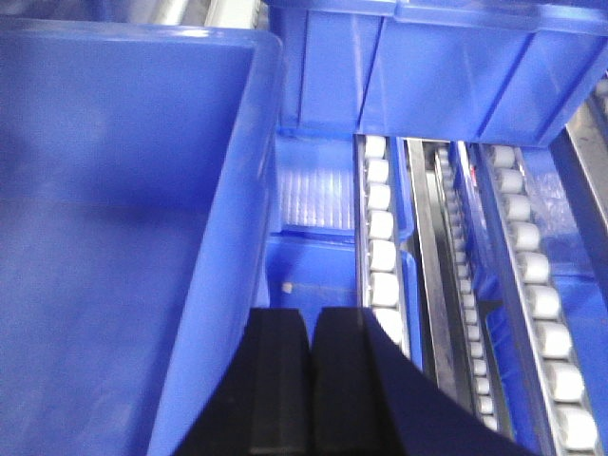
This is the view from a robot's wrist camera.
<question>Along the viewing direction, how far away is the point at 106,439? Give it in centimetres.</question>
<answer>32.2 centimetres.</answer>
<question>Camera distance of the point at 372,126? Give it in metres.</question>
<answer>0.550 metres.</answer>
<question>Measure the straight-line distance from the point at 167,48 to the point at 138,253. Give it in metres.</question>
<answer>0.158 metres.</answer>
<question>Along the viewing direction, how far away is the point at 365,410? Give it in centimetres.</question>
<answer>8.5 centimetres.</answer>
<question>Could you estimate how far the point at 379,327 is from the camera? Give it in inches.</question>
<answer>4.2 inches.</answer>
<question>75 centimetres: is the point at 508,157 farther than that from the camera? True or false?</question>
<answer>False.</answer>
